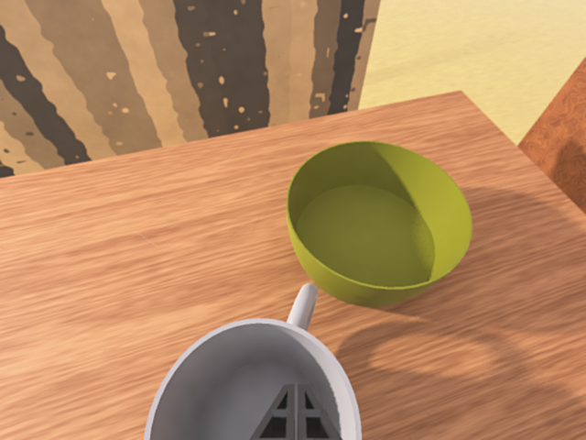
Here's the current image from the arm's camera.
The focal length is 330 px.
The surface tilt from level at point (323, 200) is 0 deg.
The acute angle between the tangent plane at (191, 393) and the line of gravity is 2 deg.
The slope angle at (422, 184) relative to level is 82 deg.
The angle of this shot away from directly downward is 35 deg.
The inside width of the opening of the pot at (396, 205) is 12.7 centimetres.
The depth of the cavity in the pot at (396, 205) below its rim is 4.7 centimetres.
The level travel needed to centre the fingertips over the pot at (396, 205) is 14.1 centimetres.
